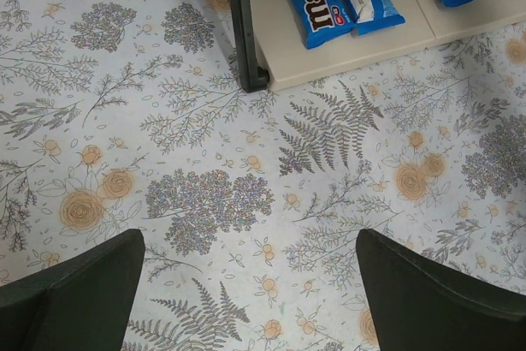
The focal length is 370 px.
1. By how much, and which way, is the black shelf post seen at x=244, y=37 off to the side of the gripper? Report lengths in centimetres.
1.2 cm to the left.
